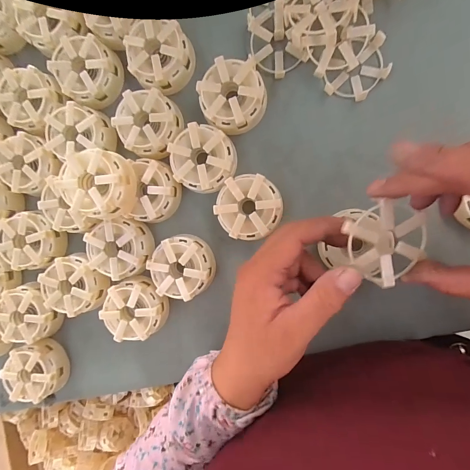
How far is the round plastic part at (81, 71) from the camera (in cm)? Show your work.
Endpoints: (57, 45), (118, 97)
Physical size ~ 8.3 cm
Size in the image = sqrt((118 - 57)**2 + (97 - 45)**2) = 80 px
Focal length ~ 290 px
Depth = focal length * physical size / size in the image = 290 * 8.3 / 80 = 30.1 cm
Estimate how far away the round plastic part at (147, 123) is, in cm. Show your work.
Endpoints: (111, 122), (184, 122)
Physical size ~ 7.4 cm
Size in the image = 184 - 111 = 73 px
Depth = focal length * physical size / size in the image = 290 * 7.4 / 73 = 29.4 cm
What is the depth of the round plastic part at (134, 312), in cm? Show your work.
Endpoints: (98, 312), (169, 312)
Physical size ~ 7.6 cm
Size in the image = 169 - 98 = 71 px
Depth = focal length * physical size / size in the image = 290 * 7.6 / 71 = 31.0 cm
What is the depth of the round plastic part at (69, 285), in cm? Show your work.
Endpoints: (54, 260), (100, 306)
Physical size ~ 7.2 cm
Size in the image = sqrt((100 - 54)**2 + (306 - 260)**2) = 65 px
Depth = focal length * physical size / size in the image = 290 * 7.2 / 65 = 32.1 cm
